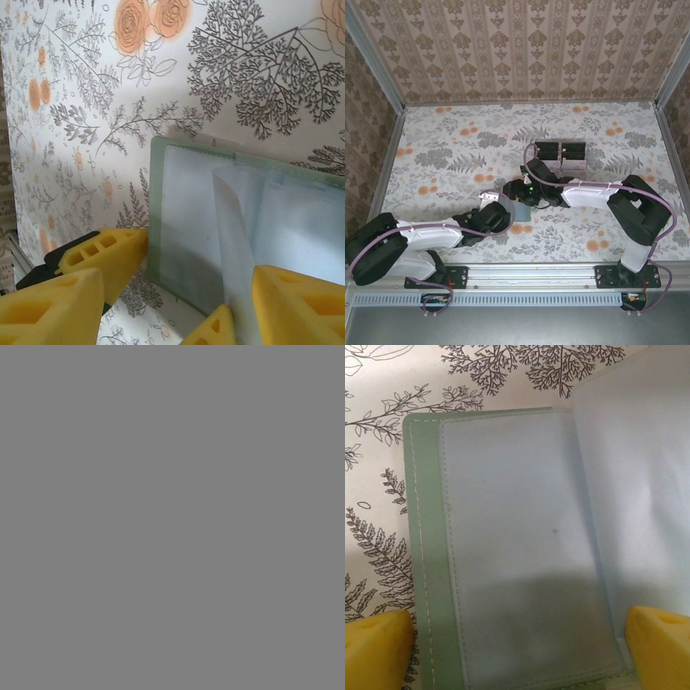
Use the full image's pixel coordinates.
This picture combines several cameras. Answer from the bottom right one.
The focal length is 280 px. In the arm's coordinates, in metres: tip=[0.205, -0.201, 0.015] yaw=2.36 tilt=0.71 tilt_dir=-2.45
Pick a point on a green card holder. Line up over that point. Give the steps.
Green card holder: at (423, 560)
Spot straight below the gripper: (520, 620)
Offset right in the picture ≈ -0.034 m
Offset up in the picture ≈ 0.020 m
Picture right, in the arm's axes = (cos(yaw), sin(yaw)) = (cos(2.36), sin(2.36)) = (-0.710, 0.704)
Picture up, in the arm's axes = (-sin(yaw), cos(yaw)) = (-0.704, -0.710)
Move = offset right × picture right + offset up × picture up = -0.034 × (-0.710, 0.704) + 0.020 × (-0.704, -0.710) = (0.010, -0.038) m
Target = tip + move = (0.205, -0.201) + (0.010, -0.038) = (0.215, -0.239) m
Length of the move = √(0.010² + (-0.038)²) = 0.039 m
Lined up before moving (within 0.02 m)? 0.039 ≥ 0.02, so no
